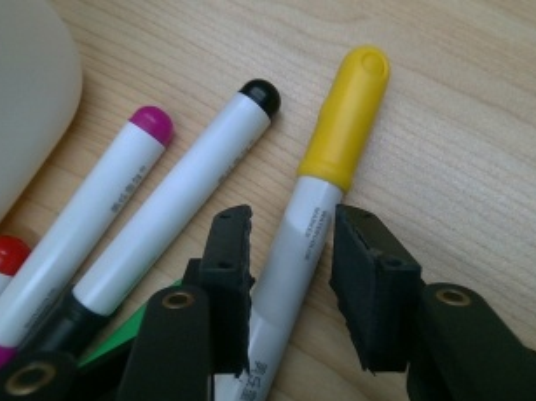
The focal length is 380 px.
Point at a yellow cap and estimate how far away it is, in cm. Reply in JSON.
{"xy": [348, 110], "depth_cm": 11.5}
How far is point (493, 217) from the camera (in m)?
0.115
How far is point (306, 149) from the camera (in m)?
0.128
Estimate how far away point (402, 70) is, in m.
0.128
